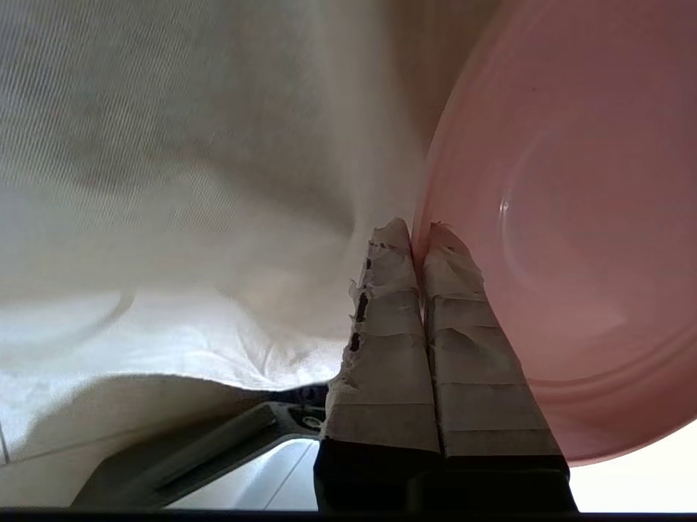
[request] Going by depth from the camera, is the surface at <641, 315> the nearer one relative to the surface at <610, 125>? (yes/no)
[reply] No
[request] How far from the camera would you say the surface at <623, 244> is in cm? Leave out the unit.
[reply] 18.3
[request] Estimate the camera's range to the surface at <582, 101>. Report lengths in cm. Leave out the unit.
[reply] 15.4
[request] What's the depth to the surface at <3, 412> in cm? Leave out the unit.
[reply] 54.7
